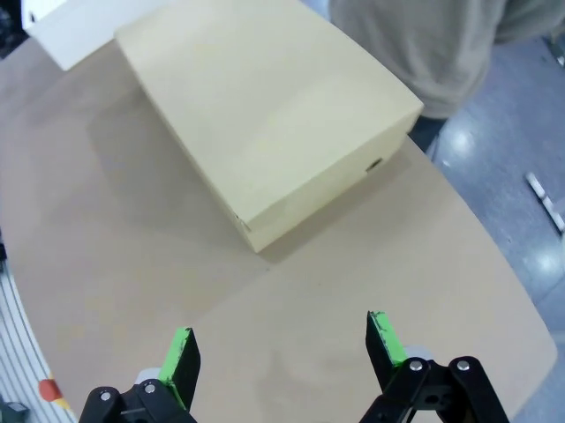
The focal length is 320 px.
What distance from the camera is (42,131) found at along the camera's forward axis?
0.44 m

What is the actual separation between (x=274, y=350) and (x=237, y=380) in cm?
5.5

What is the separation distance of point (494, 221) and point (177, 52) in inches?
59.69

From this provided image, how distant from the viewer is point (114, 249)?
373 millimetres

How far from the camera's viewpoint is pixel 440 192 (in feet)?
1.27

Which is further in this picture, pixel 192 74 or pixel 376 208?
pixel 376 208

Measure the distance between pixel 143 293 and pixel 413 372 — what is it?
1.128ft

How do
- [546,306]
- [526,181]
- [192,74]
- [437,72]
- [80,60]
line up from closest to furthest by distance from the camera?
[192,74] → [437,72] → [80,60] → [546,306] → [526,181]

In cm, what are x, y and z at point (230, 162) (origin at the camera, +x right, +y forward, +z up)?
(-4.4, 27.0, 4.9)

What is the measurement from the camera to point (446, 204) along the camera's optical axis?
0.38 meters

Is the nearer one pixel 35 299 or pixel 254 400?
pixel 254 400

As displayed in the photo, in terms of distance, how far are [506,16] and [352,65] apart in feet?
0.92

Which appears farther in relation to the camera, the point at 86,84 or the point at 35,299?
the point at 86,84

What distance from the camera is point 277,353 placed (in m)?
0.33

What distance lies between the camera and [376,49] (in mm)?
499

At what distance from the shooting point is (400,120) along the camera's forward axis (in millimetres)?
282

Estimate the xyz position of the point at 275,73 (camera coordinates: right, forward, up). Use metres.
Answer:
(-0.006, 0.298, 0.146)

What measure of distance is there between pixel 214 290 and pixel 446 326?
280 millimetres

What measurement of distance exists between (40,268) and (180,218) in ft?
0.78

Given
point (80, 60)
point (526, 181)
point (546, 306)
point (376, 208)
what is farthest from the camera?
point (526, 181)

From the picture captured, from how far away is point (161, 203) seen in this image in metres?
0.39

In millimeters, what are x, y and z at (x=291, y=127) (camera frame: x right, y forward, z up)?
(9, 278, 82)

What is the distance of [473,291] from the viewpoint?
34.6 centimetres
